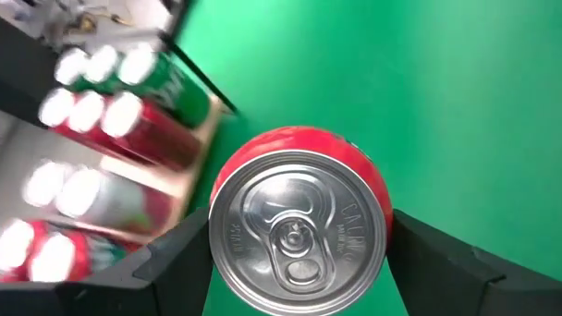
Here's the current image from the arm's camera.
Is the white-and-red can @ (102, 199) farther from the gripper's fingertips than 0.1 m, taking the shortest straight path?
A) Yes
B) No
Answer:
A
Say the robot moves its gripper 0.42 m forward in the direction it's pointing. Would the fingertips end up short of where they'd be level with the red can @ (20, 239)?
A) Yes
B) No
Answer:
B
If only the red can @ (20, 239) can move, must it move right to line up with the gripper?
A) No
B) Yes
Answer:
B
